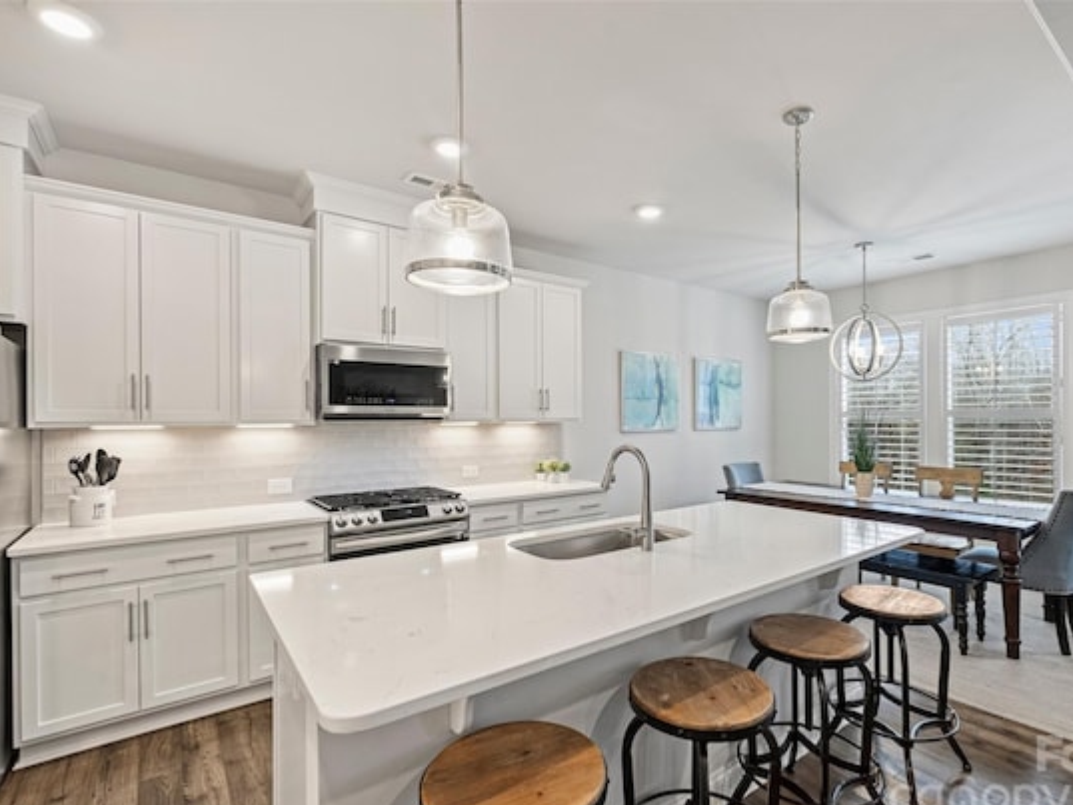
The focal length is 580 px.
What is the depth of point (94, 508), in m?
2.69
